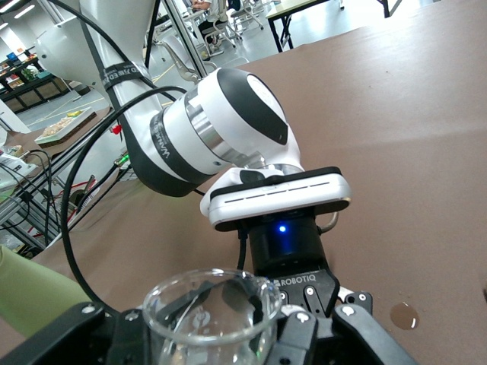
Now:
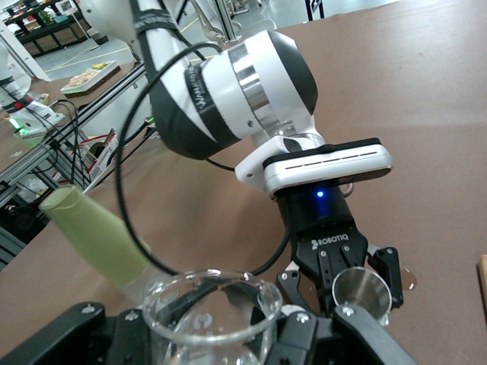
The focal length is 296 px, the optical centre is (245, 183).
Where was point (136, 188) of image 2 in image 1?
[105, 236]
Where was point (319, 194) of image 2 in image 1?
[282, 228]
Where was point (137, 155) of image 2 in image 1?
[107, 200]
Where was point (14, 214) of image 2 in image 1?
out of view
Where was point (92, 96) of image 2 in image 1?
[67, 144]
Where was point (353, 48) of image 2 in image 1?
[321, 73]
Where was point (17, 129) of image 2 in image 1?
out of view
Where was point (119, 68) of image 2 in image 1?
[94, 114]
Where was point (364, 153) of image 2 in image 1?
moved
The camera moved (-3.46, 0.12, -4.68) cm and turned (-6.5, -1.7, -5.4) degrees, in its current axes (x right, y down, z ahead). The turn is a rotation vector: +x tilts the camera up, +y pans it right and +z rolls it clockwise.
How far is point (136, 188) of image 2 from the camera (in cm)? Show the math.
Match in image 1: (105, 236)
Lens distortion: small
Corrected for the turn = (105, 236) rotated by (6.5, 1.7, 5.4) degrees = (114, 189)
Shift in x = 114 - 136 = -22 px
Pixels from centre = 114 - 245 = -131 px
Depth = (focal length · move right - pixels from centre · move ahead) / shift = (296 · (-3.46) - (-131) · (-4.68)) / (-22) = (-1024.16 - 613.08) / (-22) = -1637.24 / (-22) = 74.4 cm
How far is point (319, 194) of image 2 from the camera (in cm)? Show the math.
Match in image 1: (282, 228)
Lens distortion: small
Corrected for the turn = (282, 228) rotated by (6.5, 1.7, 5.4) degrees = (288, 198)
Shift in x = 288 - 319 = -31 px
Pixels from centre = 288 - 245 = 43 px
Depth = (focal length · move right - pixels from centre · move ahead) / shift = (296 · (-3.46) - 43 · (-4.68)) / (-31) = (-1024.16 - (-201.24)) / (-31) = -822.92 / (-31) = 26.5 cm
